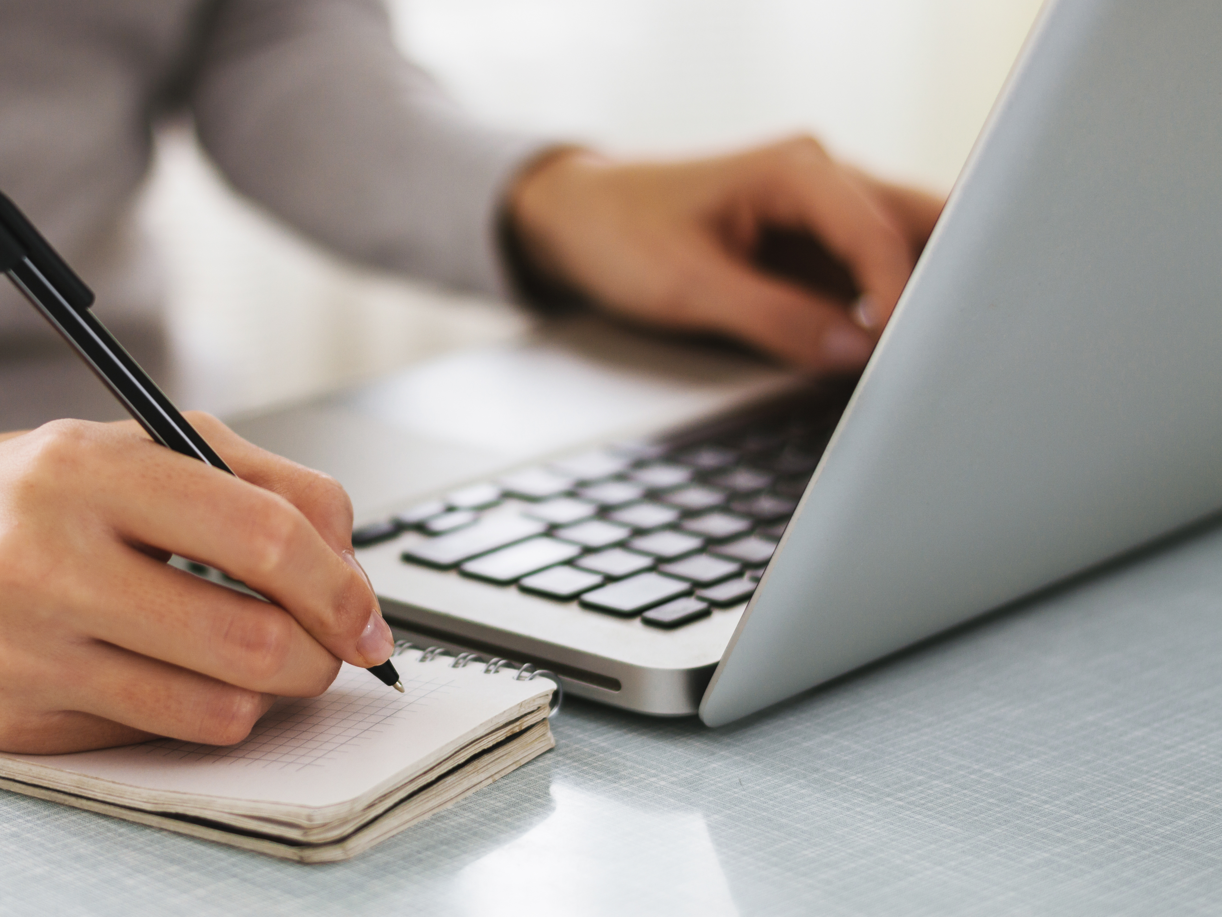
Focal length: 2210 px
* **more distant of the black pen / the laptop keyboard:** the laptop keyboard
